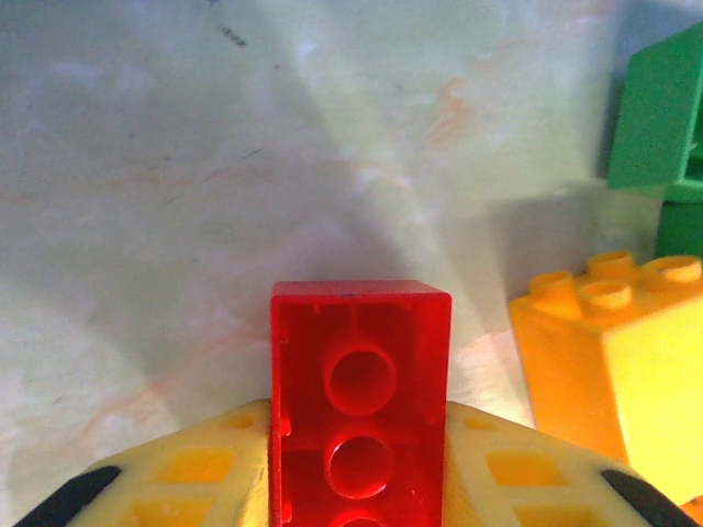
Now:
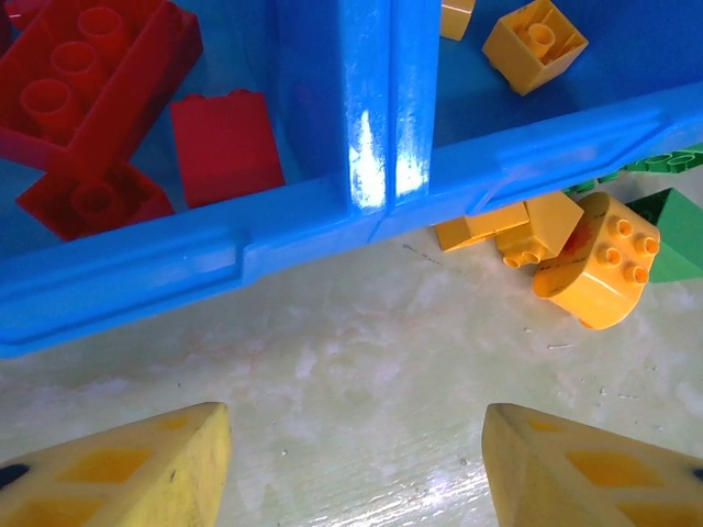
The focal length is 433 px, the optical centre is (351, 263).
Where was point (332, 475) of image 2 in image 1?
out of view
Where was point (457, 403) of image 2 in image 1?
out of view
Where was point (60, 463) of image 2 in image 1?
on the gripper
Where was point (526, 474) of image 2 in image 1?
on the gripper
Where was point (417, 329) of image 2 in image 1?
out of view
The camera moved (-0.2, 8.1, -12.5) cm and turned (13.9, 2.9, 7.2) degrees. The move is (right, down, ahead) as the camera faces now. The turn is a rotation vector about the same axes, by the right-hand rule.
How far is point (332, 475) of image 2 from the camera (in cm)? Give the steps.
In image 1: out of view, so can't triangulate
Depth ~ 19.1 cm
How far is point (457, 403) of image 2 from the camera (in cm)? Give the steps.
In image 1: out of view, so can't triangulate
Depth ~ 20.9 cm
